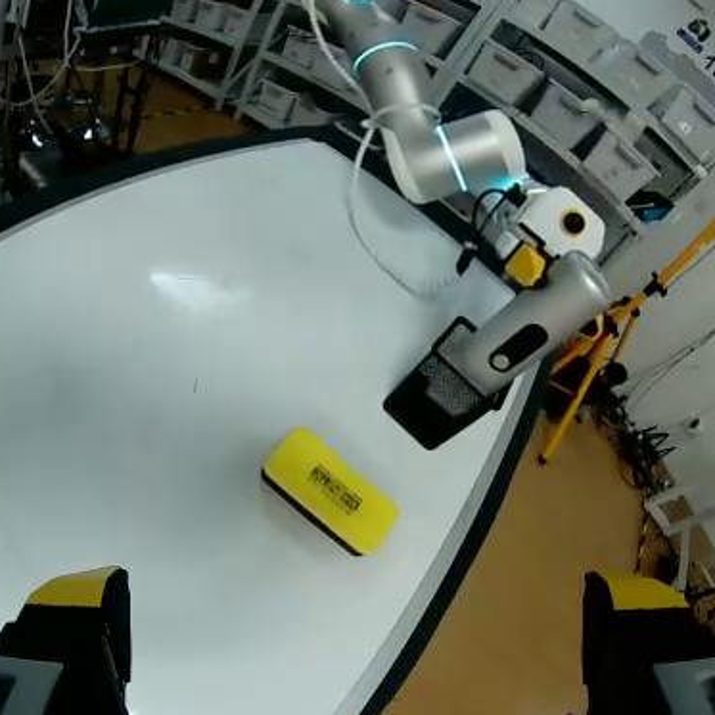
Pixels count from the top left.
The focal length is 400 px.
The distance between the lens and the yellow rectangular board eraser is 305 mm.
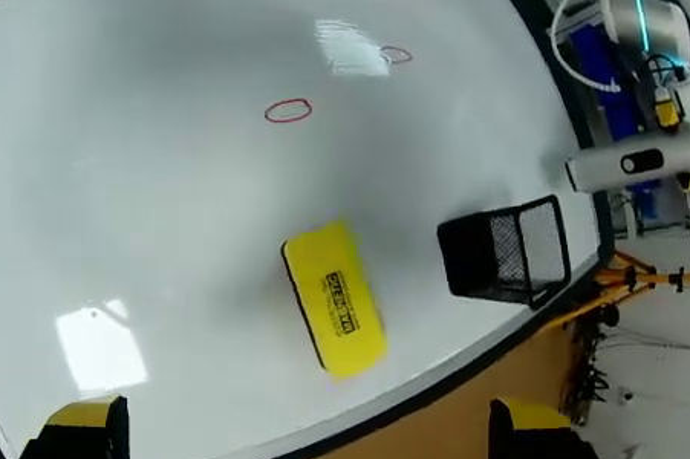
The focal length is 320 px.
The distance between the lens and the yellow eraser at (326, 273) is 226 mm.
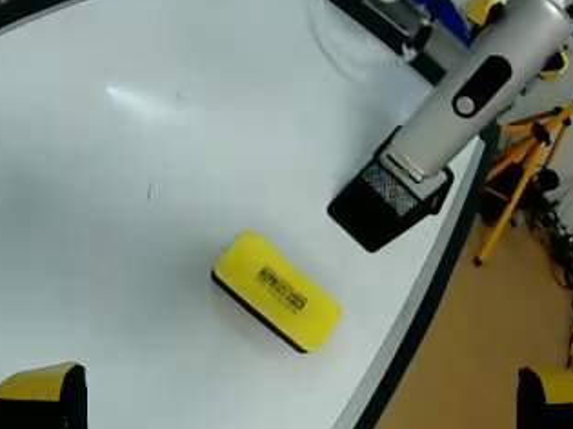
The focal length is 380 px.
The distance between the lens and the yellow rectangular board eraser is 305 mm.
